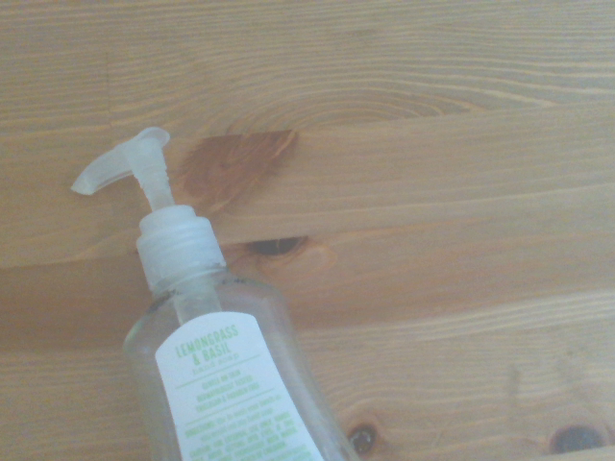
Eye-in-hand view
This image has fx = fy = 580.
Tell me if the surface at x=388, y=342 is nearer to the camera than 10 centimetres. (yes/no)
no
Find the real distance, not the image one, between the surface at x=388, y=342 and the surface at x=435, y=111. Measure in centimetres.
10.2 centimetres
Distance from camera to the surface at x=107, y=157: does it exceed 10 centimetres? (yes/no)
yes
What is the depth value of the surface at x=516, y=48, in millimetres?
263 millimetres
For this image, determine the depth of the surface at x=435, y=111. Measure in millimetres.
252 millimetres
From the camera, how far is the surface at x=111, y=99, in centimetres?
24.4 centimetres
